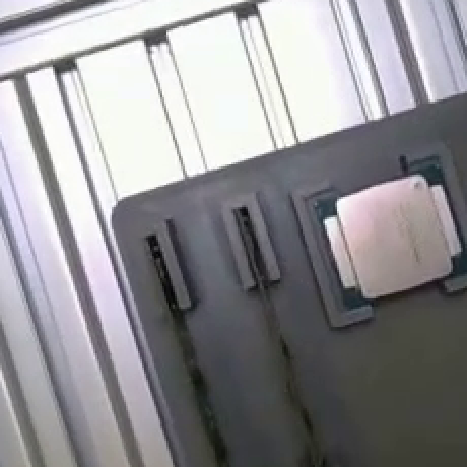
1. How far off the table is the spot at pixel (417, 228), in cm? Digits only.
2.2
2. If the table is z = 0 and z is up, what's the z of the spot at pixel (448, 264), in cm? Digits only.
2.2
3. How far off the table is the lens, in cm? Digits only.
33.6
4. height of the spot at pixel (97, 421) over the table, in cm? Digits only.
0.0
